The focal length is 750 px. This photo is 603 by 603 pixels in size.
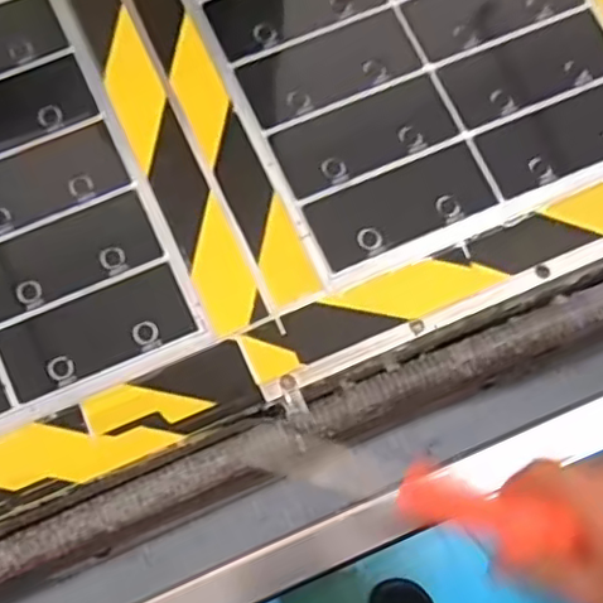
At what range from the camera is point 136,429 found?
1.620 ft

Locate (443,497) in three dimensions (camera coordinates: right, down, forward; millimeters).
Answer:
(63, 89, 330)

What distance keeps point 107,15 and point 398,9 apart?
8.58 inches

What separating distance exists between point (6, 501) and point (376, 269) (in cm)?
29.5

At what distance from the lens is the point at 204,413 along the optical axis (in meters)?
0.498

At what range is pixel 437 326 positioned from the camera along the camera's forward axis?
0.535 metres

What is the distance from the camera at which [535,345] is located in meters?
0.559

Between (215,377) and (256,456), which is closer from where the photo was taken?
(256,456)

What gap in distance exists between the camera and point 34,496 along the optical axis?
473mm

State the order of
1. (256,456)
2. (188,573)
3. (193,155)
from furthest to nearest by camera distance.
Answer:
(188,573), (193,155), (256,456)

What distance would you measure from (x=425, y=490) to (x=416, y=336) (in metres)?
0.207

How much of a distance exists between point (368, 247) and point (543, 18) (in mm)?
232

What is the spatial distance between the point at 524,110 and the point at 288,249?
203mm

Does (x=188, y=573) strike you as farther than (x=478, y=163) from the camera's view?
Yes

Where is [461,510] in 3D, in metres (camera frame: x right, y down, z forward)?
(0.071, 0.094, 0.327)

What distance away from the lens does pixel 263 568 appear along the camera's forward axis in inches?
29.03

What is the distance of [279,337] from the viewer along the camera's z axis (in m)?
0.526

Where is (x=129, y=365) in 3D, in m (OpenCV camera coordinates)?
(-0.117, 0.046, 0.507)

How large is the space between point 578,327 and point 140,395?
12.58 inches

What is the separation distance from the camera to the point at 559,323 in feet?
1.853

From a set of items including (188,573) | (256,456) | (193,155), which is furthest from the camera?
(188,573)

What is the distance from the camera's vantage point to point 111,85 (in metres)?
0.587
